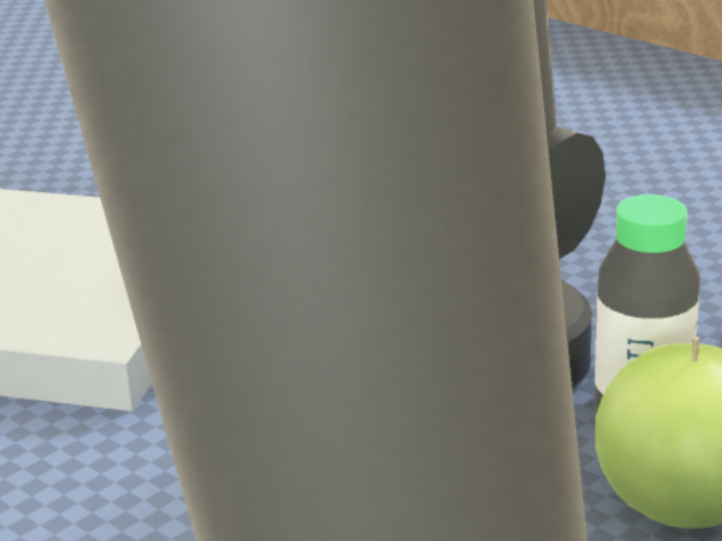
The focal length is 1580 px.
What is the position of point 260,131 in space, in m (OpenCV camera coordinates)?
(-0.014, -0.019, 0.219)

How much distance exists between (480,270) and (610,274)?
0.456 metres

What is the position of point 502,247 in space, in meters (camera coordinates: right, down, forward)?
(0.022, -0.004, 0.244)

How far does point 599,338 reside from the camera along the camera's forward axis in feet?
2.319

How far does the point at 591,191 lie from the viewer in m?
0.716

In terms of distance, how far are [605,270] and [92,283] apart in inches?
10.55

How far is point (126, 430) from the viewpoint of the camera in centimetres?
73.4

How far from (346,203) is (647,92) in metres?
0.878

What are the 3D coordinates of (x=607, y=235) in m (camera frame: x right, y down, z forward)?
(0.139, -0.020, 0.887)

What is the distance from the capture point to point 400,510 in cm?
25.7

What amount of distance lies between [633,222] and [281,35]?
18.89 inches

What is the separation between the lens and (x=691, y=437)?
0.610 m

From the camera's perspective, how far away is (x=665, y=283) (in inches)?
26.67

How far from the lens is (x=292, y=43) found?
0.211m

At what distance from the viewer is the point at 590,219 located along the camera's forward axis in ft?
2.368

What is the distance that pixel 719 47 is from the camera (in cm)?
111.7

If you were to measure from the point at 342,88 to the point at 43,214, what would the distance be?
68.6 centimetres
